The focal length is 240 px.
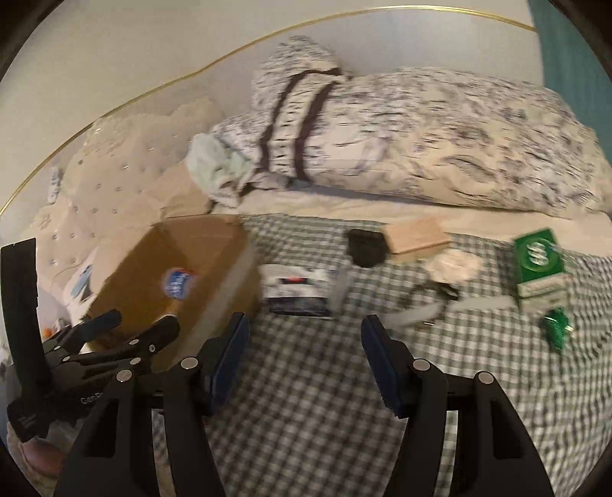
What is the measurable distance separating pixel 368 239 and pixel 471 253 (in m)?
0.19

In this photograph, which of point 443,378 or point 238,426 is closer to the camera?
point 443,378

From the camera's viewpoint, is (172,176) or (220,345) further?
(172,176)

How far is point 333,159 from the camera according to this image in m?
0.44

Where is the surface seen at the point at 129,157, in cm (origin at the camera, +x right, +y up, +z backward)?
(-96.1, 53.7, -93.2)

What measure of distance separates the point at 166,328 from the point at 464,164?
0.49 meters

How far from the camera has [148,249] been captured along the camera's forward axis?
0.38 metres

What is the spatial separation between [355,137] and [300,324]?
1.161 ft

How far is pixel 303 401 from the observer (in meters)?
0.25

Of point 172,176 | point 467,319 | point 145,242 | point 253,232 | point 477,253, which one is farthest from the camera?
point 172,176

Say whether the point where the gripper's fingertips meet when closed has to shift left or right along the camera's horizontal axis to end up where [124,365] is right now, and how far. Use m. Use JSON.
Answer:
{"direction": "left", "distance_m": 0.102}

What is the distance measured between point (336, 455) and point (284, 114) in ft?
2.00

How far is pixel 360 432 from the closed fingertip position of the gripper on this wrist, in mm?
189

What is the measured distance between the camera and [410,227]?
37.7 cm

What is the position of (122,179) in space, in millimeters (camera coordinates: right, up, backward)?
(-974, 408, -921)

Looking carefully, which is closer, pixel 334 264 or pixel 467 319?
pixel 467 319

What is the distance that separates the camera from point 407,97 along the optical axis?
1.338 feet

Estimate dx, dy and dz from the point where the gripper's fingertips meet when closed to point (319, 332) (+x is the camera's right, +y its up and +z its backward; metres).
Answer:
(0.017, -0.068, -0.187)

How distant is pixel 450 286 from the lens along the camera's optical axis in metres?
0.30

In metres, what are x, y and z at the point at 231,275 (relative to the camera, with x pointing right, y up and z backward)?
(-0.097, -0.024, -0.296)

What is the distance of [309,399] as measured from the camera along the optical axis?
0.25m

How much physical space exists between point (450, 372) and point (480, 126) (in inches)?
18.79

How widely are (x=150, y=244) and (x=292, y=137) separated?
365 millimetres

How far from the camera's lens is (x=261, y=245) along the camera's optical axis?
0.49 metres

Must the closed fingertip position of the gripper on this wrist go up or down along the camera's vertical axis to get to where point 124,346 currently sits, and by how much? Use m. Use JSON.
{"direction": "down", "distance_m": 0.022}

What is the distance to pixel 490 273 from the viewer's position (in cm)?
29.4

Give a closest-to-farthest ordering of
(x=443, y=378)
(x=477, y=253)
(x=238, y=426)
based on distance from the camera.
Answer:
(x=443, y=378) → (x=238, y=426) → (x=477, y=253)
